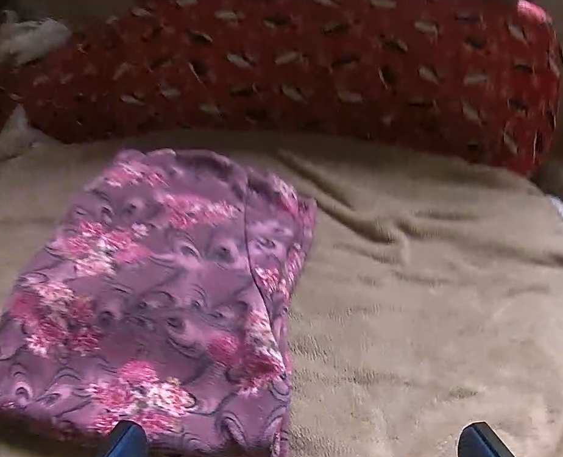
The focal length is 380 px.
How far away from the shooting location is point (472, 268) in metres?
0.320

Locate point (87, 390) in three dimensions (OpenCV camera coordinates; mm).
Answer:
(-124, 95, 198)

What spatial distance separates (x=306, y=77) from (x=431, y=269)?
1.252 ft

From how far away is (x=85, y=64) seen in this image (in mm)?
632

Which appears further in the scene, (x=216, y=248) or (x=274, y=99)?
(x=274, y=99)

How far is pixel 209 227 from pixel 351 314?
133 mm

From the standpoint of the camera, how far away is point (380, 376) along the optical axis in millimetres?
230

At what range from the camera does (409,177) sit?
17.69 inches

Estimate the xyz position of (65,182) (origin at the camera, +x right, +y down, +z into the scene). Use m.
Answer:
(-0.304, -0.080, 0.473)

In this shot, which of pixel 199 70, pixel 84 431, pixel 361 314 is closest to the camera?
pixel 84 431

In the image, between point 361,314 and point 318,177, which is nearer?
point 361,314

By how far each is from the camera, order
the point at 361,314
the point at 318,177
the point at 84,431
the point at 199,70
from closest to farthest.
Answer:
the point at 84,431, the point at 361,314, the point at 318,177, the point at 199,70

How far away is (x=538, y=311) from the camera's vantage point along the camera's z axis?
27.5 centimetres

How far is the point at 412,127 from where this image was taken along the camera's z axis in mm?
561

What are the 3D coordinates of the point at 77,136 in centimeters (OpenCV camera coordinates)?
(-43.9, -22.3, 72.6)

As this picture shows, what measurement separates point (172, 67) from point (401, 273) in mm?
526

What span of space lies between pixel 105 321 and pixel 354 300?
186mm

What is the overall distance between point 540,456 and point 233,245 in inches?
10.81

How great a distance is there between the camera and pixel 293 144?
0.519 m

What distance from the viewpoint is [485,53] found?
0.465 meters

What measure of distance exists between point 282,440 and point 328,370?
0.201 feet

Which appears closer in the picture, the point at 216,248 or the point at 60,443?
the point at 60,443

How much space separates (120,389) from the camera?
0.200 meters
